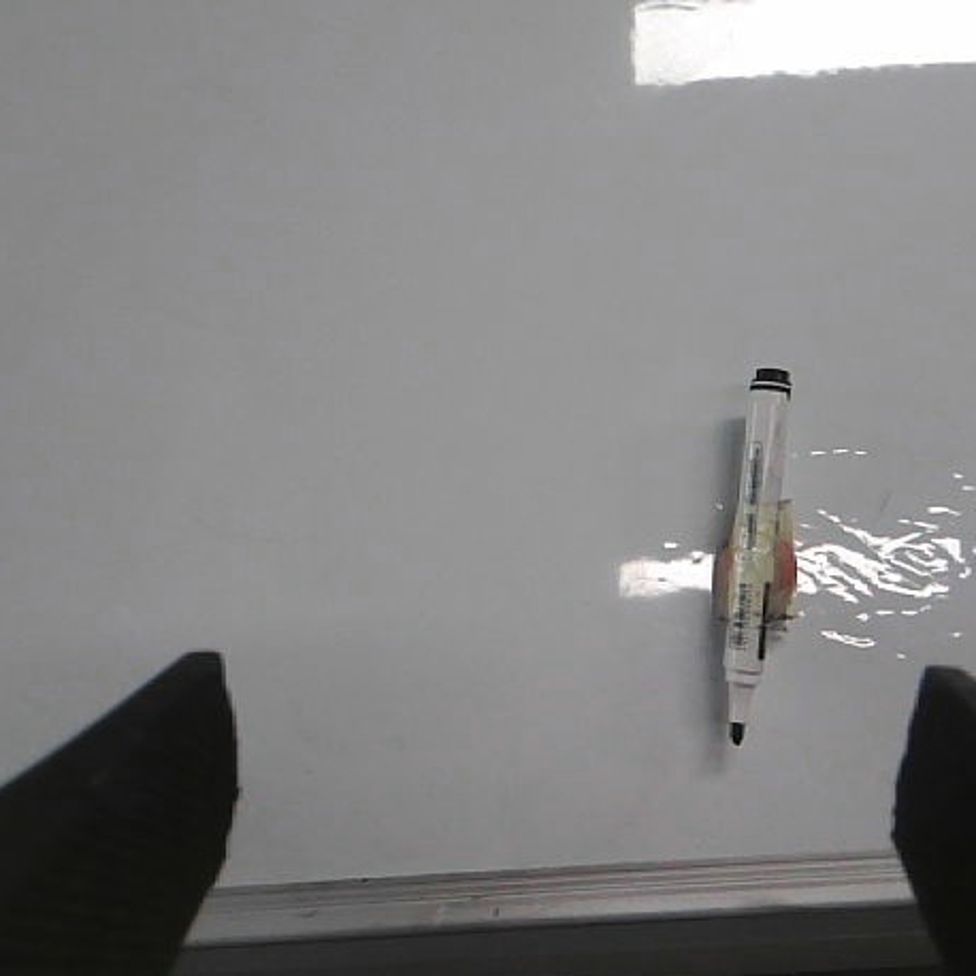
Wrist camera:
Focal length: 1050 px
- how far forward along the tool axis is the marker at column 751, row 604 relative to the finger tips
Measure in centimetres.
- 24.0 centimetres
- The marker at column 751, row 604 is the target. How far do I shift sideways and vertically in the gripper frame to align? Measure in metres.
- right 0.068 metres, down 0.121 metres
